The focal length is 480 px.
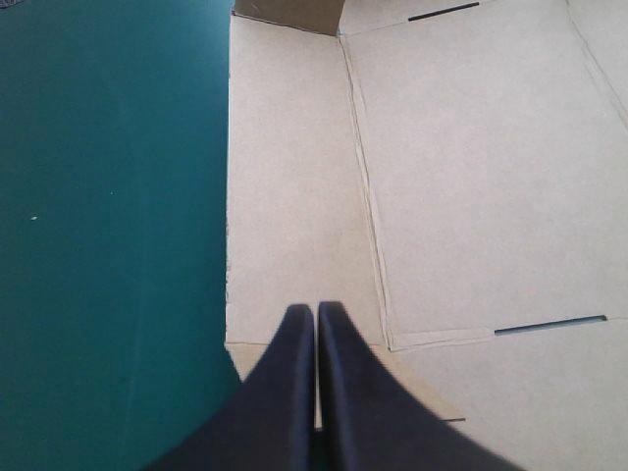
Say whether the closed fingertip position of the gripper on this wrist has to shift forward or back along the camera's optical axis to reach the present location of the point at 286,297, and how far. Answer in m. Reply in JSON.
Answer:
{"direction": "forward", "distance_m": 0.163}

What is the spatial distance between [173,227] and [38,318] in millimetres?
114

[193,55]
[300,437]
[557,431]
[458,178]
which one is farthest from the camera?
[193,55]

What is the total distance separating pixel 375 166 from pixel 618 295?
0.546 feet

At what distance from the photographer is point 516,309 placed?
0.279 meters

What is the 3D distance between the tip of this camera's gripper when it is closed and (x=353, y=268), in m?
0.192

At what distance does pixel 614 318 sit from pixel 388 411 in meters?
0.247

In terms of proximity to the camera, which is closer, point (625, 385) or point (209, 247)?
point (625, 385)

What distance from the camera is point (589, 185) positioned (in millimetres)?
304

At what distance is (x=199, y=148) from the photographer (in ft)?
1.312

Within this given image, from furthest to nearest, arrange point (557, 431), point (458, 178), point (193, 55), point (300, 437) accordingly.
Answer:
point (193, 55) → point (458, 178) → point (557, 431) → point (300, 437)

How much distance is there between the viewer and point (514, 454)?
0.244 meters

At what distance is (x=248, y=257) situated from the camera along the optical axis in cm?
29.1

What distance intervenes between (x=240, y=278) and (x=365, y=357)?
20.0 centimetres

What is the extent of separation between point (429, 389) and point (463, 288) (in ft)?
0.205

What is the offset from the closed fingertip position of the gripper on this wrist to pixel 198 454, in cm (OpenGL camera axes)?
(-1.6, 0.1, 5.9)

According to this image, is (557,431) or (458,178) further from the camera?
(458,178)

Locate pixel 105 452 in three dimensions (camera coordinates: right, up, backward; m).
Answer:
(-0.122, -0.145, -0.293)

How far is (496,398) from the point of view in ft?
0.847

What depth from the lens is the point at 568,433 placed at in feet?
0.798

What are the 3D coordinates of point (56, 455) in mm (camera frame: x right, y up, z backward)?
(-155, -150, -299)

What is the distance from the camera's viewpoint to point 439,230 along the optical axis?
31.5cm

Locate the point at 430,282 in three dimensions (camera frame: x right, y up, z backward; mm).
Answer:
(74, -44, -299)

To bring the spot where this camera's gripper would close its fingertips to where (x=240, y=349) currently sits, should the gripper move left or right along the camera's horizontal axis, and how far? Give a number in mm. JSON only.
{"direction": "left", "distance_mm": 38}

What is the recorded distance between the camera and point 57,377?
0.326m

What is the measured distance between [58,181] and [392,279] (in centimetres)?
29.8
